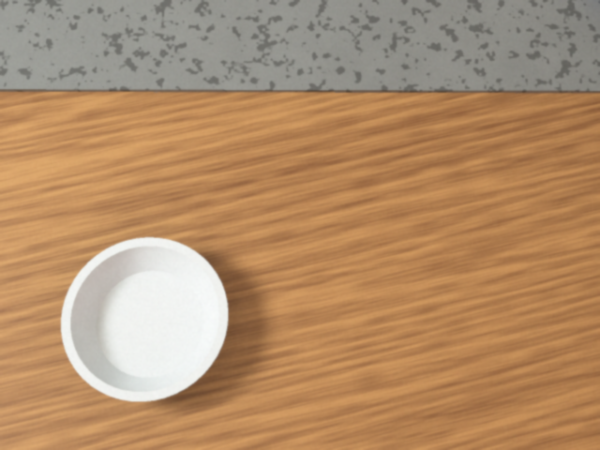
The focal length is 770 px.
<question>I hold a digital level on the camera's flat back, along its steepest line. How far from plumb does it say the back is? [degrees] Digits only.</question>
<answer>71</answer>
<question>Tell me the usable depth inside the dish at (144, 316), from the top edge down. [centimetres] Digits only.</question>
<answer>1.2</answer>
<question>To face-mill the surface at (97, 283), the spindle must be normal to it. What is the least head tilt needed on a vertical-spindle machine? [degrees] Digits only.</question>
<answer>59</answer>
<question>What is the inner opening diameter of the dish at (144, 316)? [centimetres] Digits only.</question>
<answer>5.4</answer>
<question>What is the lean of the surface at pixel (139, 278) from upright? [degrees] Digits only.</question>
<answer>89</answer>
